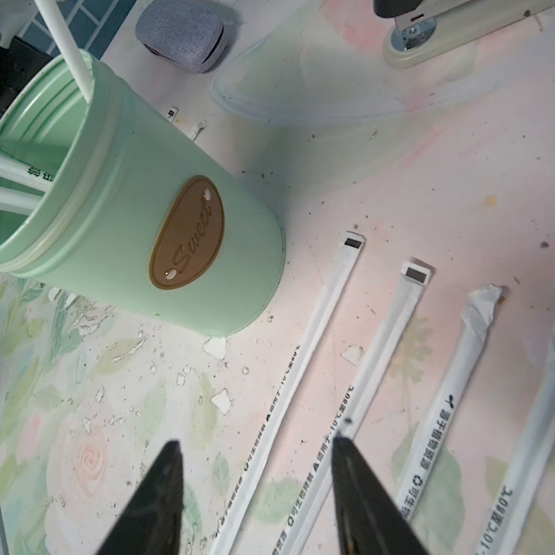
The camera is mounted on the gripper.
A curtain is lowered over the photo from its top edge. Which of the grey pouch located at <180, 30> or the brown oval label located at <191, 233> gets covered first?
The grey pouch.
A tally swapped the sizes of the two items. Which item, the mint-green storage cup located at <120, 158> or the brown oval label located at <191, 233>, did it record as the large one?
The brown oval label.
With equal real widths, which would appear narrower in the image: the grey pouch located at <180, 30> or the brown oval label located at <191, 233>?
The grey pouch.
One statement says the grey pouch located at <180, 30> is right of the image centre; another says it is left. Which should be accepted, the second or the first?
The second.
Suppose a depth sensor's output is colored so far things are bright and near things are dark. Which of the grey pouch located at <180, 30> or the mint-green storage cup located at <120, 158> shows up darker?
The mint-green storage cup.
